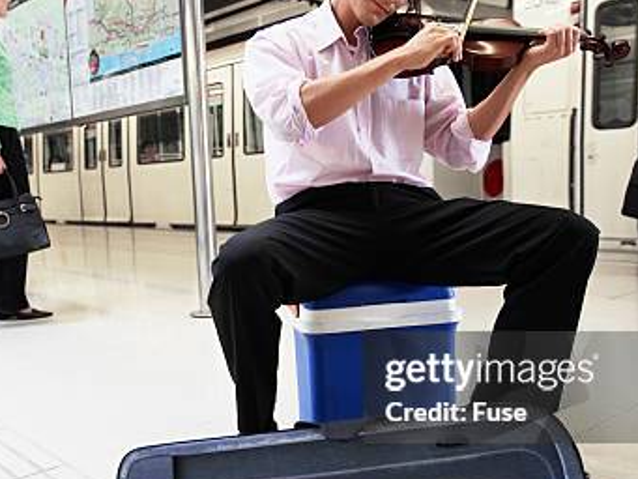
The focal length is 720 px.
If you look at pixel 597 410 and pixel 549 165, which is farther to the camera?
pixel 549 165

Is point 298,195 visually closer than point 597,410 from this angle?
Yes

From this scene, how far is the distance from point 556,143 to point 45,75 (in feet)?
12.8

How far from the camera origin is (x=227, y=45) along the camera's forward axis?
8724mm

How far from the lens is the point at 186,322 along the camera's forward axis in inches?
141

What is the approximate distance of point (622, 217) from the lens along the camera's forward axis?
555 cm

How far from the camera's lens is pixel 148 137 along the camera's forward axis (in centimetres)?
989

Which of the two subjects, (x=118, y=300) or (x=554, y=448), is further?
(x=118, y=300)

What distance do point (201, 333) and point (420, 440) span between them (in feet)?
7.16

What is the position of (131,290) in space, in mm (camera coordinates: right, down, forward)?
(-1242, 341, 4651)

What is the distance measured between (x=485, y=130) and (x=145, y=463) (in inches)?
42.4

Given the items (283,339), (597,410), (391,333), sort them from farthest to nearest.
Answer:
1. (283,339)
2. (597,410)
3. (391,333)

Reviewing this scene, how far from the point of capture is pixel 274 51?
155 cm

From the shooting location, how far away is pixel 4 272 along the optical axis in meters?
3.76

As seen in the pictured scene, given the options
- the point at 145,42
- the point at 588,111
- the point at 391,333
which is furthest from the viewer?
the point at 588,111

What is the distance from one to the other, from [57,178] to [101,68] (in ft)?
29.6

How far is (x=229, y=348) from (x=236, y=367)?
0.13ft

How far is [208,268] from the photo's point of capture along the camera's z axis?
3681mm

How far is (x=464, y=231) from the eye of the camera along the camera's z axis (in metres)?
1.51

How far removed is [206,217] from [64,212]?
9.67m

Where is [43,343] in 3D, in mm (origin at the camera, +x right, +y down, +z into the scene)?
(-1277, 482, 3219)

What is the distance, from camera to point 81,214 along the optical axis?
39.1 ft

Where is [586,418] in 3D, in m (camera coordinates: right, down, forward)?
(0.77, 0.52, 2.12)
